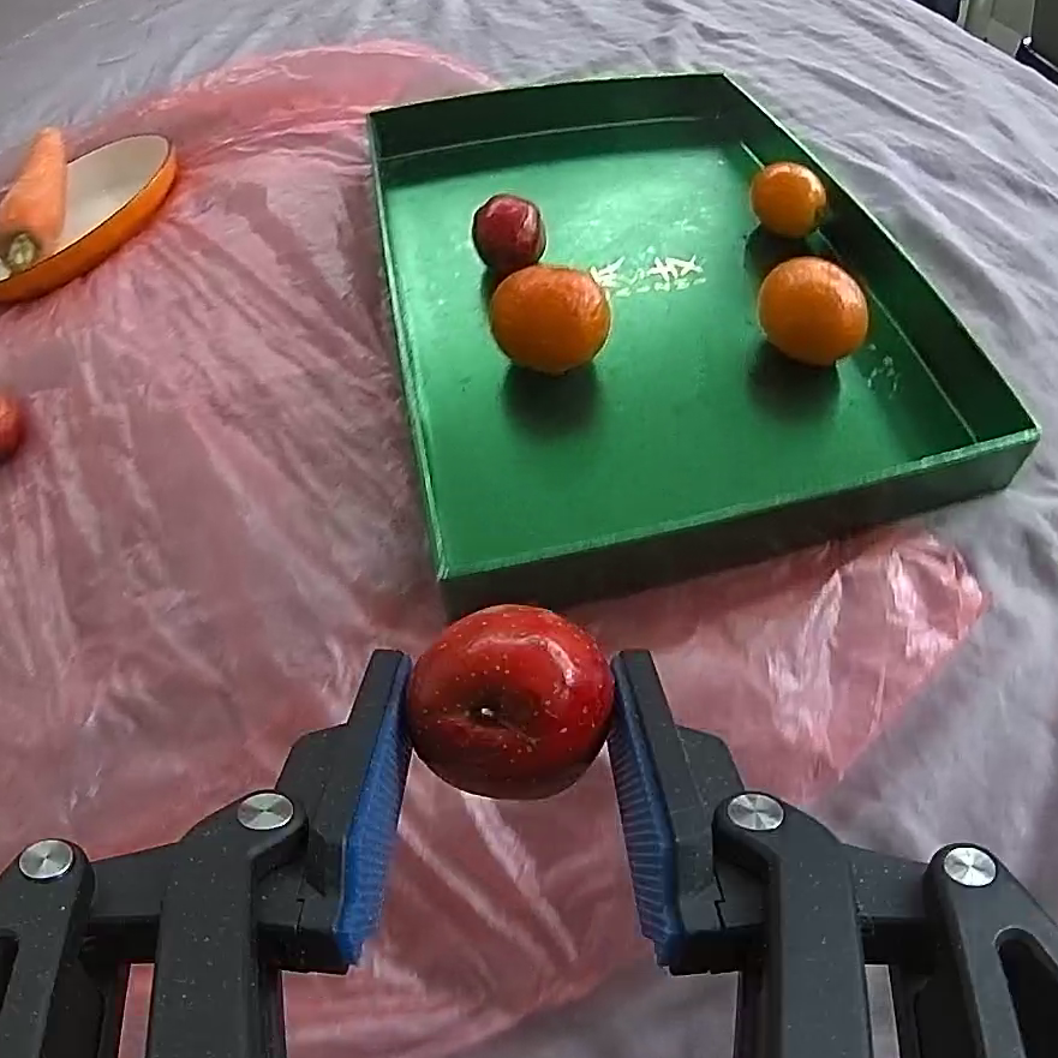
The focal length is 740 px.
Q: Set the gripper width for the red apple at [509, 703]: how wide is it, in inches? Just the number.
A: 1.2
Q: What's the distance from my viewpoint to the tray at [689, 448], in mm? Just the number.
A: 262
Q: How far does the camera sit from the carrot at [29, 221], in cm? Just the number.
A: 36.9
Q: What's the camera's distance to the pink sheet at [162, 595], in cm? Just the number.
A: 23.7
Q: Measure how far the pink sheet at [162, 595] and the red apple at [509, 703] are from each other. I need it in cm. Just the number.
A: 18.3
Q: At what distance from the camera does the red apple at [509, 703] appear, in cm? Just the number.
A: 9.9
